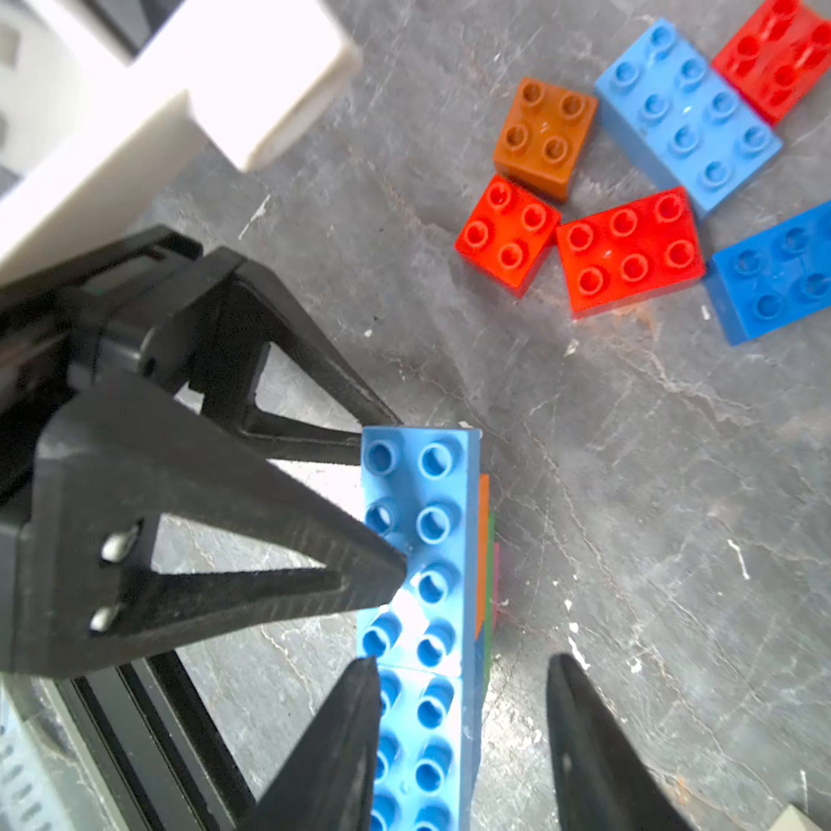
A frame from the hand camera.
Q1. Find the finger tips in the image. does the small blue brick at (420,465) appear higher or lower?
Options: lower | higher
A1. higher

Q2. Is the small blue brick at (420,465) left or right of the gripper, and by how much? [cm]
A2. left 1.2 cm

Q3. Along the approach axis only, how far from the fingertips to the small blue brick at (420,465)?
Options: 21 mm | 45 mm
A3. 45 mm

